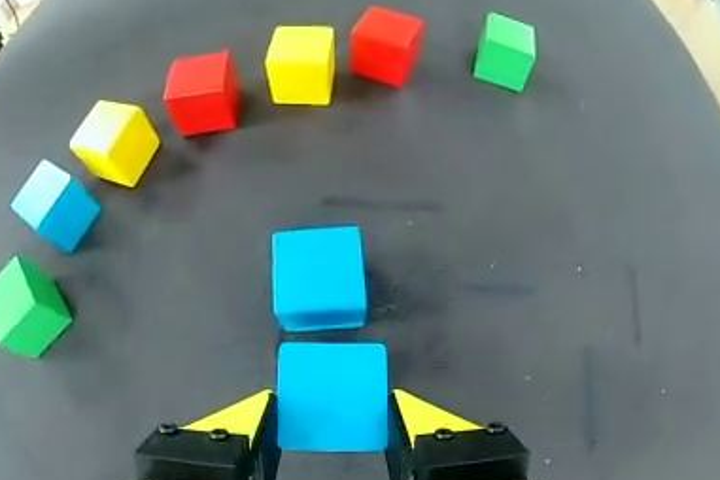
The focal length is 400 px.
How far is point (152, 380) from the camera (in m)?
0.143
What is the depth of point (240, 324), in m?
0.153
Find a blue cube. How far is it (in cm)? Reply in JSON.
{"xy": [331, 392], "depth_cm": 9.7}
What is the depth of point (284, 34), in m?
0.178
